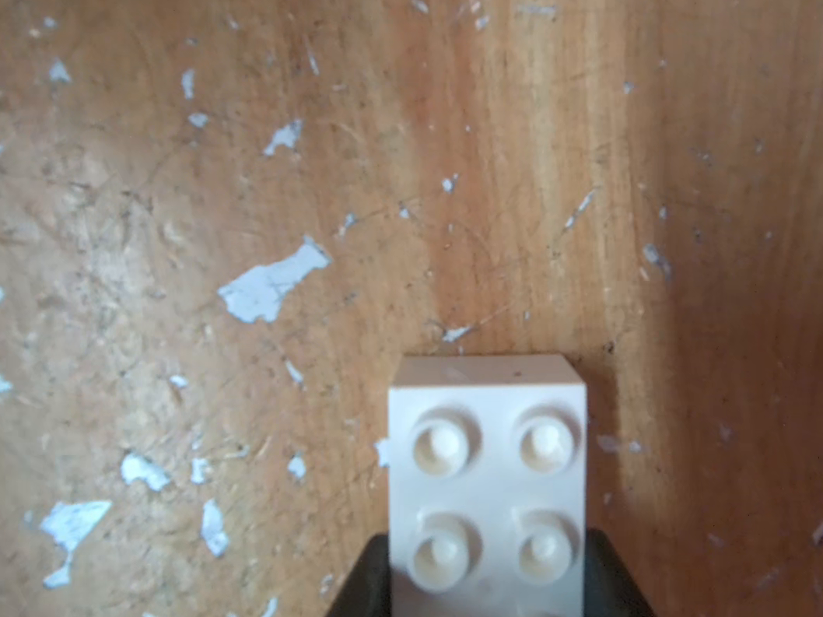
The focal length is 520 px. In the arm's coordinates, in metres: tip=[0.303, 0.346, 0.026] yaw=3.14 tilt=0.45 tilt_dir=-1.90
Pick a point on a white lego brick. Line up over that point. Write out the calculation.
White lego brick: at (489, 455)
Where the gripper would land: (492, 564)
Error right in the picture ~ -0.002 m
Error up in the picture ~ 0.023 m
Picture right, in the arm's axes = (cos(yaw), sin(yaw)) = (cos(3.14), sin(3.14)) = (-1.000, 0.002)
Picture up, in the arm's axes = (-sin(yaw), cos(yaw)) = (-0.002, -1.000)
Move = error right * picture right + error up * picture up = -0.002 * (-1.000, 0.002) + 0.023 * (-0.002, -1.000) = (0.002, -0.023) m
Target = tip + move = (0.303, 0.346) + (0.002, -0.023) = (0.305, 0.323) m
Length of the move = sqrt(0.002**2 + (-0.023)**2) = 0.023 m
Already lined up (within 0.02 m)? 0.023 >= 0.02, so no
